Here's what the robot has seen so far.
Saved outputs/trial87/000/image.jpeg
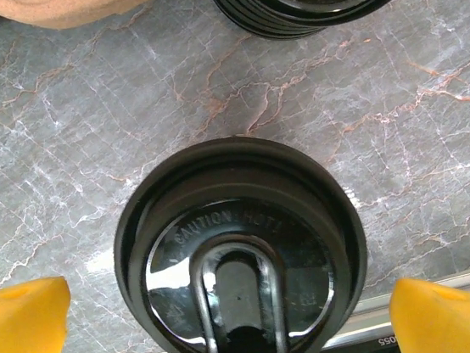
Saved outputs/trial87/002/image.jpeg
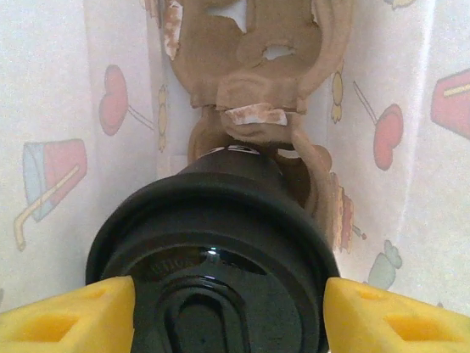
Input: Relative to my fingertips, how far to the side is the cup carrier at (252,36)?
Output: 1.2 cm to the right
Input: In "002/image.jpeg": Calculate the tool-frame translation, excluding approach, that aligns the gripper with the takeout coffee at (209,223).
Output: 0.6 cm to the left, 2.2 cm up
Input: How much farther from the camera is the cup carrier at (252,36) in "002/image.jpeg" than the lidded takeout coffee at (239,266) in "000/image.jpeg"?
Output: 8.6 cm
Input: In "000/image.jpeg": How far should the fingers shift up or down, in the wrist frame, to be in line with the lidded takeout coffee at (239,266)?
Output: 0.6 cm up
